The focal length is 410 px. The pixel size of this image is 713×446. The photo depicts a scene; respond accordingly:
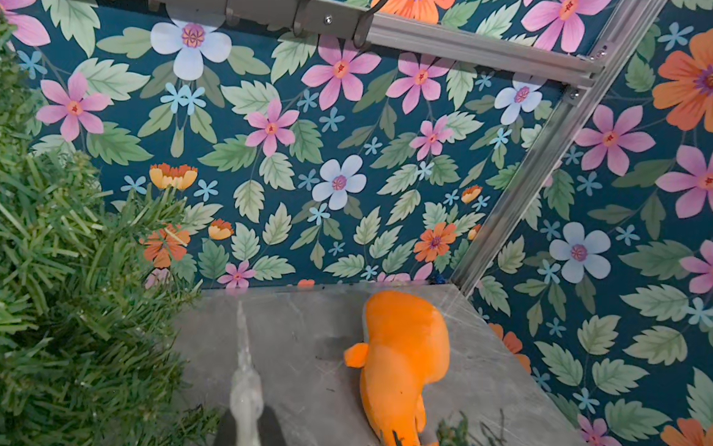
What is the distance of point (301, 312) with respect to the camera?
641 millimetres

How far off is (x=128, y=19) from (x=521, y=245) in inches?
28.41

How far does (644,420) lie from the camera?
693mm

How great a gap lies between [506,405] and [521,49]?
46.1cm

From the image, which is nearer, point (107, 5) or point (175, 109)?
point (107, 5)

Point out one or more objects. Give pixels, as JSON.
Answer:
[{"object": "string light", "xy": [240, 334]}]

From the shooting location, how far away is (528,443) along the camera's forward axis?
2.071ft

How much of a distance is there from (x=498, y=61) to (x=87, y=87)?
1.650 ft

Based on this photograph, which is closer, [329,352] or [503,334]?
[329,352]

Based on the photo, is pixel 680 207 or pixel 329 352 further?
pixel 680 207

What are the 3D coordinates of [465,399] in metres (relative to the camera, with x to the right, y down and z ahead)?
(0.142, 0.230, 0.646)

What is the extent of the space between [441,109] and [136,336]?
0.526m

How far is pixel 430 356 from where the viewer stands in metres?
0.580

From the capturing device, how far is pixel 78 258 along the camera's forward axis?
0.164 m

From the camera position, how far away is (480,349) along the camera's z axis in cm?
74.5

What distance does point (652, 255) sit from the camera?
0.677 m

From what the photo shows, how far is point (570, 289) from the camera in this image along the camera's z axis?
0.763 metres

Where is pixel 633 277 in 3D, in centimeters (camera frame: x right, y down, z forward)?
(37.3, 6.8, 69.6)
